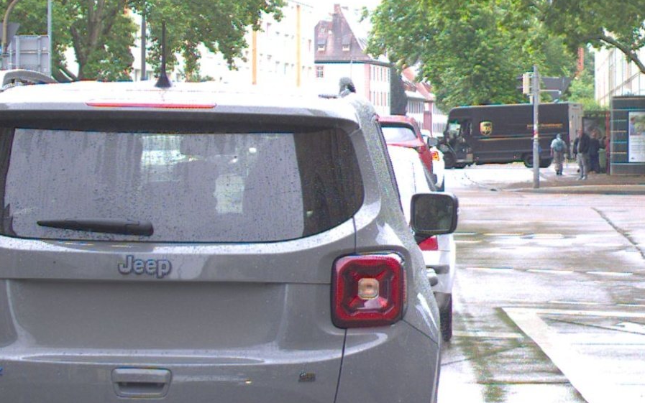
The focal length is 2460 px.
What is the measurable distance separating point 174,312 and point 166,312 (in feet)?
0.21

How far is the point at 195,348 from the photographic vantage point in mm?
7126

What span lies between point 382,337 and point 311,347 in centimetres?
26

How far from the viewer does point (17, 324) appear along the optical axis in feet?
23.2

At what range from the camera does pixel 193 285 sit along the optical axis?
275 inches

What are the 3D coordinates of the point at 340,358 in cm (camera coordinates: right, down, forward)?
(5, 45, 710)

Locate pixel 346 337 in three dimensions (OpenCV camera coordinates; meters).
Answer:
(0.07, 0.39, 7.10)

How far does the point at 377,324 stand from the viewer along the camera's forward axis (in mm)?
7183

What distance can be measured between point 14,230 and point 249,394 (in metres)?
0.82

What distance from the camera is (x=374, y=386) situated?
7.12 m

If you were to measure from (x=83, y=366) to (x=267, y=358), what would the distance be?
20.7 inches

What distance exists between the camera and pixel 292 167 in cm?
710

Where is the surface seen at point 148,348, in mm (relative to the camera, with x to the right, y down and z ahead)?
(-493, 416, 7044)

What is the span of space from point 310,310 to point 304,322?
0.14 ft

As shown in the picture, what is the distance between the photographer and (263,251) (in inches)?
273

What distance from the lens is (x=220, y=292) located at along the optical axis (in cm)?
703

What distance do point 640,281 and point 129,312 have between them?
1899 cm

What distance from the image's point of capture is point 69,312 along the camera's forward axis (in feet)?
23.4
